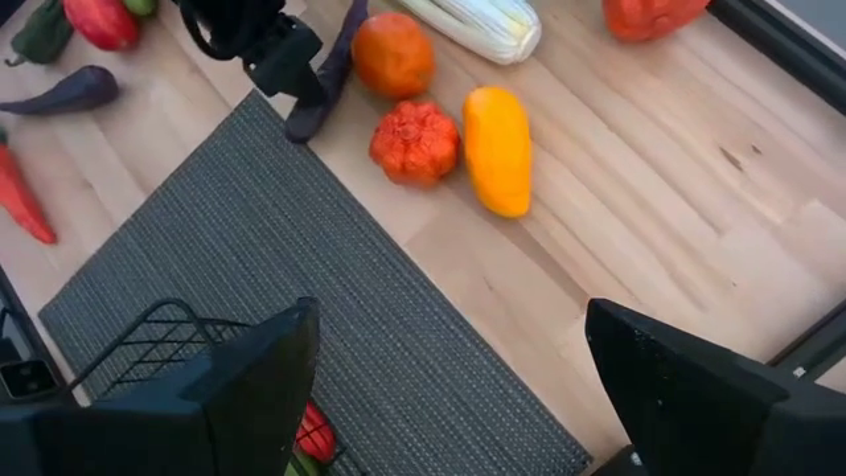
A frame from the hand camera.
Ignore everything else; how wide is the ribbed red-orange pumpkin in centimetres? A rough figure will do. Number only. 7
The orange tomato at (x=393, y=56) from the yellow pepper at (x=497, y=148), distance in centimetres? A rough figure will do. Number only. 12
